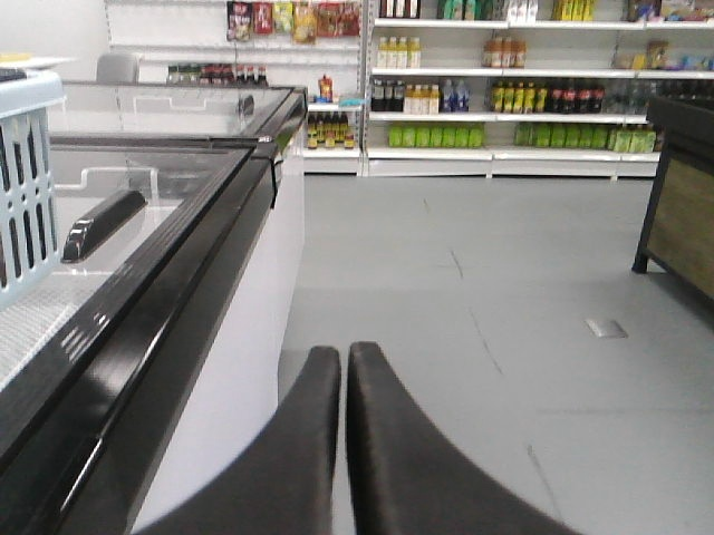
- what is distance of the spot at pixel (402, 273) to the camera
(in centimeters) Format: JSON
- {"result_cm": 245.2}
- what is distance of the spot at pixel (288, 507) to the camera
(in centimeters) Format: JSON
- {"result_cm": 6.3}
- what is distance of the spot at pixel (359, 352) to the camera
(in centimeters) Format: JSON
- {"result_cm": 12.3}
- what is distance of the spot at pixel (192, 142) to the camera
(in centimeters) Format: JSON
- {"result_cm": 92.9}
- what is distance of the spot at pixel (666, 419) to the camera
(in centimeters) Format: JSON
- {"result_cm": 157.9}
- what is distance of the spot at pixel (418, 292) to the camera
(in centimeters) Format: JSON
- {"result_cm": 227.7}
